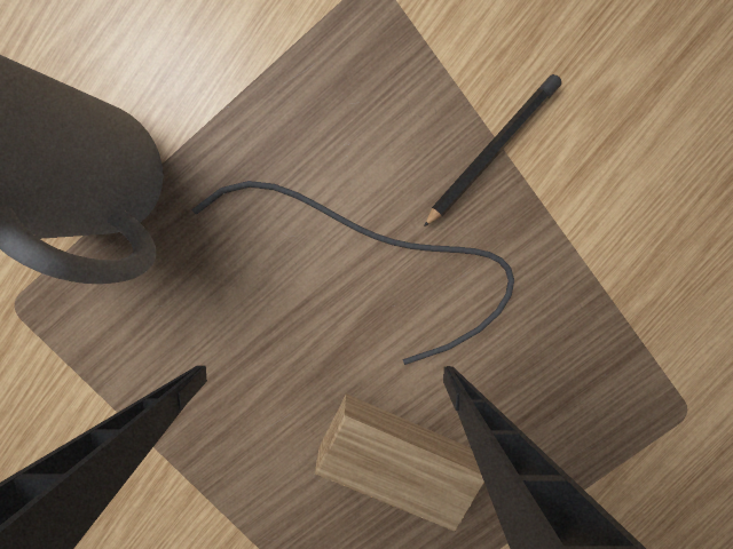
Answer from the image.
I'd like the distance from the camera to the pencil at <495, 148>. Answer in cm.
20.1cm
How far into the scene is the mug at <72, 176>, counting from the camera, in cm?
14.3cm
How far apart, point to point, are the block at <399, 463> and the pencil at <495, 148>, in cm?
19.1cm
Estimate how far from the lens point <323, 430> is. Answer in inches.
9.3in
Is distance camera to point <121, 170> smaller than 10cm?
no
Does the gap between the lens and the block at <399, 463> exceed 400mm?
no
